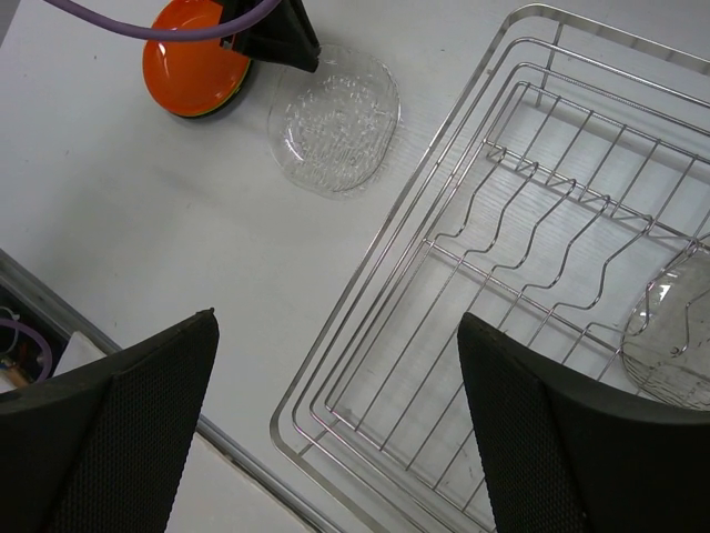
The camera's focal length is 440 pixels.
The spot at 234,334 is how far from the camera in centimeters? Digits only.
50.4

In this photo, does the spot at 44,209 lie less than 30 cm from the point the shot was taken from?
no

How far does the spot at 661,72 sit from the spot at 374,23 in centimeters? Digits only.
28.4

